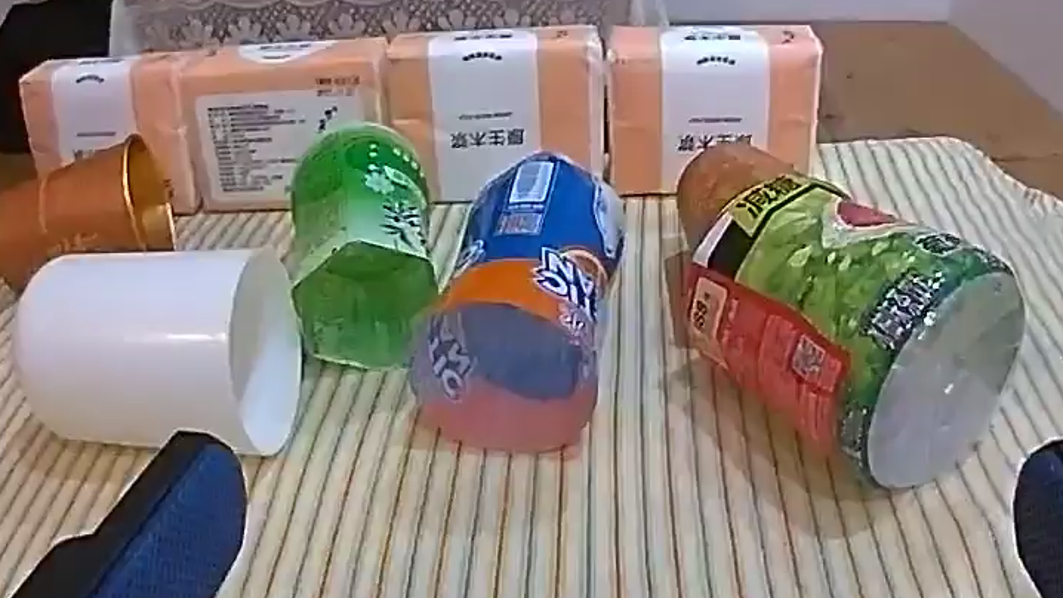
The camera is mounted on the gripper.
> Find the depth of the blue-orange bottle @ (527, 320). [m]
The blue-orange bottle @ (527, 320) sits about 0.291 metres away.
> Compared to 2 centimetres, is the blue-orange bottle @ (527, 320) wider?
yes
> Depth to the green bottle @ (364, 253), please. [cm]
Estimated at 33.2 centimetres.
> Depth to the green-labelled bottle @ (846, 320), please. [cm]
Looks like 26.8 centimetres.
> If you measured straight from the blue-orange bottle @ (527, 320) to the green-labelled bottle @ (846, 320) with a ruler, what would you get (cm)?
roughly 10.1 centimetres
